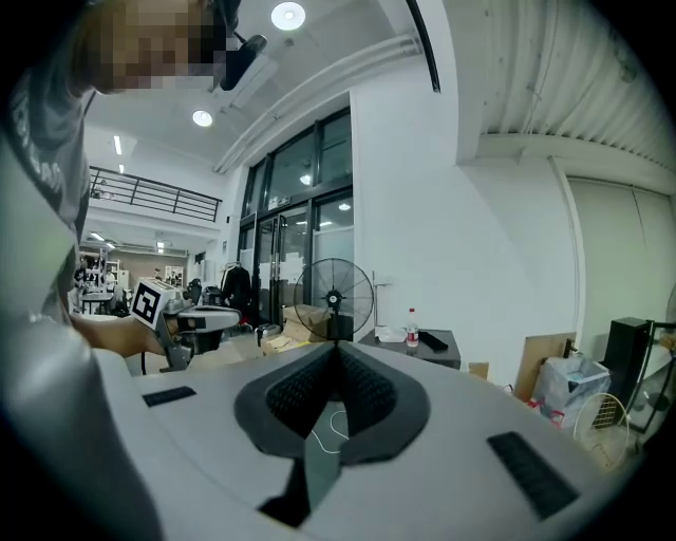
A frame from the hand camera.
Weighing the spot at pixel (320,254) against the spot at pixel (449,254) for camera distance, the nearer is the spot at pixel (449,254).
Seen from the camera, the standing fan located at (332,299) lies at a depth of 1.52 m.
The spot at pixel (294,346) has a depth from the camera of 1.49 m.
